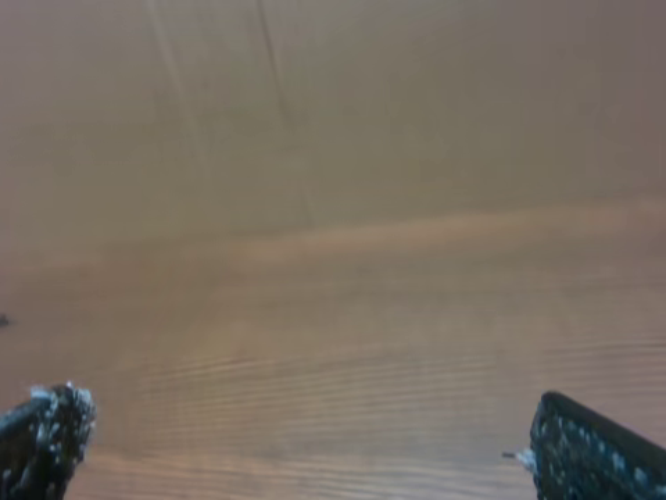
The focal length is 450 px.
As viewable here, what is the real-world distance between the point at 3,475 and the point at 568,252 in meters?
0.573

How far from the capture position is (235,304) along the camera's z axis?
0.574m

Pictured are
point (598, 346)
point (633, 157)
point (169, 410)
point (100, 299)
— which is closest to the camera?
point (598, 346)

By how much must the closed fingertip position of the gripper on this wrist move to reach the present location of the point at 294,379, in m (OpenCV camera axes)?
(-0.035, 0.097, 0.362)

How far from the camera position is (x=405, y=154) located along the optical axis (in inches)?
24.27

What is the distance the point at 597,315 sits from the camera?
0.451m

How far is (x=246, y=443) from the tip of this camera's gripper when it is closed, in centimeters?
35.1

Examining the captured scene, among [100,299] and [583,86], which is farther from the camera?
[100,299]

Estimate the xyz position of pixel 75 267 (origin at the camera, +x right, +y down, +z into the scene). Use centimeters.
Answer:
(-43.3, 2.9, 73.7)

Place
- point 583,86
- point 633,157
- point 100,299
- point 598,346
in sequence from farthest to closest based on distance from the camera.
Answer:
point 100,299, point 633,157, point 583,86, point 598,346

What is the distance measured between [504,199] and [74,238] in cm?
70.7

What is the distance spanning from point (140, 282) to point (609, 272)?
61.0 cm

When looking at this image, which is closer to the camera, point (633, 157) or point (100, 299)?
point (633, 157)

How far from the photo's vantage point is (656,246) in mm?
515

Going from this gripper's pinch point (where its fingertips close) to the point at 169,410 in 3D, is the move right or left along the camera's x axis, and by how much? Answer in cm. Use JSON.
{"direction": "left", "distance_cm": 16.3}

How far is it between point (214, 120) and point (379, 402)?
43.2 centimetres

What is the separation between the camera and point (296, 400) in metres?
0.435

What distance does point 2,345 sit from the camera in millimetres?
600

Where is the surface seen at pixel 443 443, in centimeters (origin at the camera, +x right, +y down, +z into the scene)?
(9.0, 15.9, 37.2)

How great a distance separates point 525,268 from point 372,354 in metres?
0.211

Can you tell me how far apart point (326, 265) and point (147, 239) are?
13.42 inches

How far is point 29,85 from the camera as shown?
0.619 metres

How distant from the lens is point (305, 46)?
55.1 cm

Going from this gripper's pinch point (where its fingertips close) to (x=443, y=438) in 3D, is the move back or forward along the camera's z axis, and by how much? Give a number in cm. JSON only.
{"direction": "forward", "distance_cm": 28.2}

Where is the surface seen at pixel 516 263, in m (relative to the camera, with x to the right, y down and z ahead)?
(0.216, 0.016, 0.538)

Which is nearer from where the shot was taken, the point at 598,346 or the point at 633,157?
the point at 598,346

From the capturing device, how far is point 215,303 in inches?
23.00
